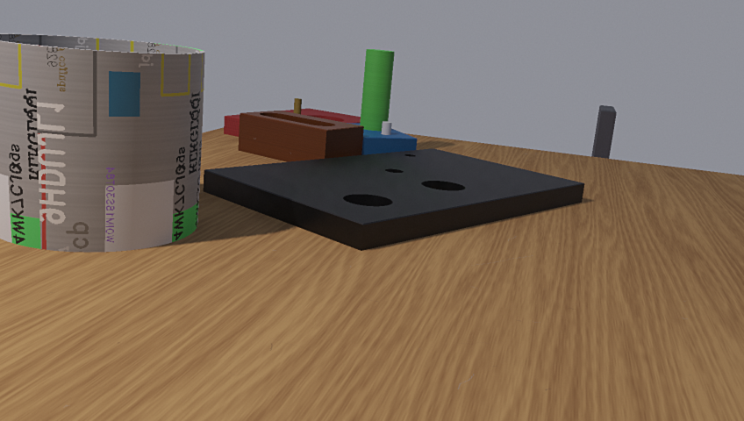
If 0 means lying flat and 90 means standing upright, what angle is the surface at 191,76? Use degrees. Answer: 90 degrees
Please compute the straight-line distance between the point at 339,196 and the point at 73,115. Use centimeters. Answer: 14.4 cm
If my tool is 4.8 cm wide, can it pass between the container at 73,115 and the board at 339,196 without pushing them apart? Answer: no
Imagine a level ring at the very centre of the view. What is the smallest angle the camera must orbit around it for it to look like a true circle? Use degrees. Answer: 76 degrees
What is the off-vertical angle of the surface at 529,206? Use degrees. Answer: 0 degrees
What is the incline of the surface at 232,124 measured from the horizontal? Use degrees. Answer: 90 degrees
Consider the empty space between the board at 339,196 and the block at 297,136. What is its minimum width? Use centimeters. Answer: 1.7 cm
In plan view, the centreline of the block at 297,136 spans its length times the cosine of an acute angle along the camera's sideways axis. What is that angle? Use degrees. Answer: 36 degrees
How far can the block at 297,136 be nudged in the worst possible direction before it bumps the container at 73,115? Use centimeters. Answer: 14.8 cm
